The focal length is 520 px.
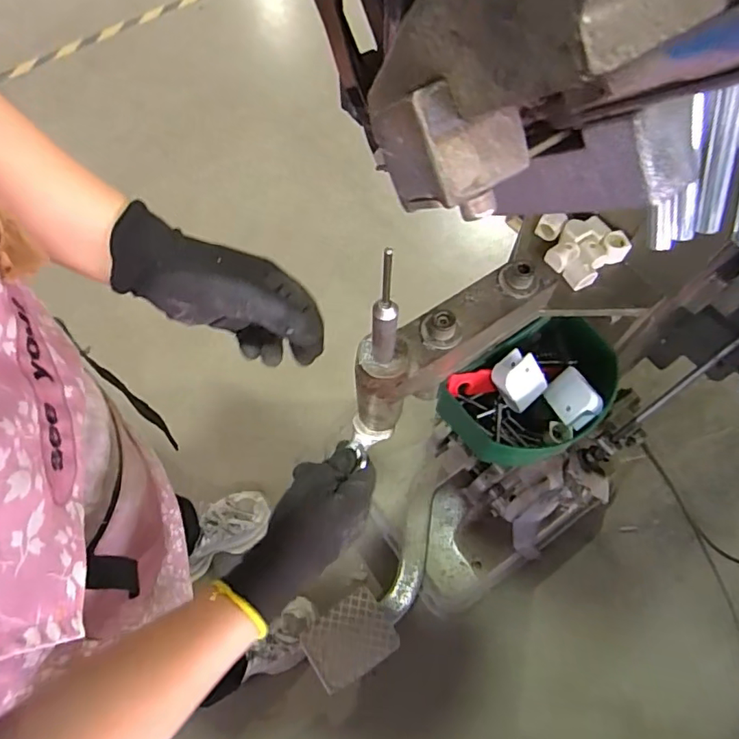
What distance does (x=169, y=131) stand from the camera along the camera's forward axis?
210.3 centimetres

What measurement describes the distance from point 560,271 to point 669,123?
0.39m

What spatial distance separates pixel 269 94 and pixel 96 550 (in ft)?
6.54

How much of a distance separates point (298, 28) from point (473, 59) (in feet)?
7.69

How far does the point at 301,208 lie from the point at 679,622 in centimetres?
154.0

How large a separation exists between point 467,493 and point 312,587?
0.40m

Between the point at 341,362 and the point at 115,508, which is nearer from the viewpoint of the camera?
the point at 115,508

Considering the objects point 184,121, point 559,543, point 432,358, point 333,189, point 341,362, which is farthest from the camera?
point 184,121

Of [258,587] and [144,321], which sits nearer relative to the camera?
[258,587]

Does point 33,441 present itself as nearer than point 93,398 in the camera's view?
Yes

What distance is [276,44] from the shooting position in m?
2.07

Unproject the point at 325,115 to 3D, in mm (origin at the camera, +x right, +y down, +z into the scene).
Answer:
(-157, -914, 1889)

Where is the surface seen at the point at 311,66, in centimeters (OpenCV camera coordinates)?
(-21.9, -114.9, 198.7)

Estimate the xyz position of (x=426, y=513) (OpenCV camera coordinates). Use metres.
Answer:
(0.116, 0.293, 1.066)

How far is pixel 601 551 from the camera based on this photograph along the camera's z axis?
1246 mm

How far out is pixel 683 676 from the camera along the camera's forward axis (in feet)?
3.52

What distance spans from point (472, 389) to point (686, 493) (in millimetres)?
1120

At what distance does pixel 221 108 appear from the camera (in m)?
2.06

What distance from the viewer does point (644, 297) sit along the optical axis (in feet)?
1.49

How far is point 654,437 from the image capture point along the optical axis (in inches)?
53.28

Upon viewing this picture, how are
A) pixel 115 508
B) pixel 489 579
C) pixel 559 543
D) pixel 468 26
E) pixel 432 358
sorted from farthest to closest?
pixel 559 543 → pixel 489 579 → pixel 115 508 → pixel 432 358 → pixel 468 26

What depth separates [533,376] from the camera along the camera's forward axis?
17.25 inches

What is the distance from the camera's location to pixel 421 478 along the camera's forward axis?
109.6 centimetres
